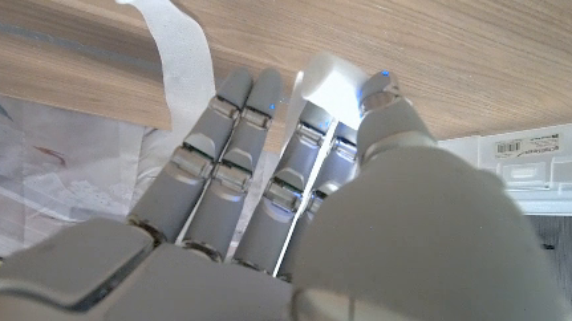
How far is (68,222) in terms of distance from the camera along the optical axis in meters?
0.504

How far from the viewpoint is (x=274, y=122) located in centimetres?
52.0

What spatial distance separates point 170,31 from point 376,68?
21.9 centimetres

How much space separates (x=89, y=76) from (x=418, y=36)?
16.33 inches

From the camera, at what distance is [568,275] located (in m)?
1.514

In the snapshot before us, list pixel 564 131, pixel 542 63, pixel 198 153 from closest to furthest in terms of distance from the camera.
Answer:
1. pixel 198 153
2. pixel 542 63
3. pixel 564 131

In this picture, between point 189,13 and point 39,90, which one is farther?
point 39,90

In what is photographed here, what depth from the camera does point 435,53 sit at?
312mm

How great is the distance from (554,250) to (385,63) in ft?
6.093

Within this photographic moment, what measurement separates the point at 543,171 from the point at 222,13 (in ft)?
1.424

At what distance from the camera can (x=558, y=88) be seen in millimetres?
352

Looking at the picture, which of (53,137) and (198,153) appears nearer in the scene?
(198,153)

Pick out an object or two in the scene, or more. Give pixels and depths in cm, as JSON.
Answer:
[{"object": "white bandage", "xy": [181, 48], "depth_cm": 32.8}]

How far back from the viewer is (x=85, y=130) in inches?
21.68

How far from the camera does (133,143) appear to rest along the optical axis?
583 mm

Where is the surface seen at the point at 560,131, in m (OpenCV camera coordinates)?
(0.354, -0.030, 0.419)

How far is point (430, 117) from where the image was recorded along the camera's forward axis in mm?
447

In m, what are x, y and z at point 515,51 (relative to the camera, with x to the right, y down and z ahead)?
(0.208, -0.090, 0.300)
